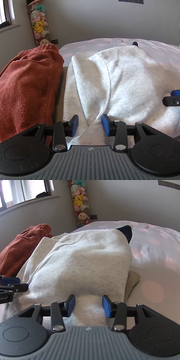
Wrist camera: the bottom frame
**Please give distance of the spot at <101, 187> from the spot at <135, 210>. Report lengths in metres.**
0.68

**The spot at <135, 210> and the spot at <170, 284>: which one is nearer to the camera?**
spot at <170, 284>

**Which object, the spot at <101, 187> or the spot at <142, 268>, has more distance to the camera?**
spot at <101, 187>

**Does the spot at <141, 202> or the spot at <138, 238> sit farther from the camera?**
spot at <141, 202>

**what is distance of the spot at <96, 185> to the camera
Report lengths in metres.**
1.30

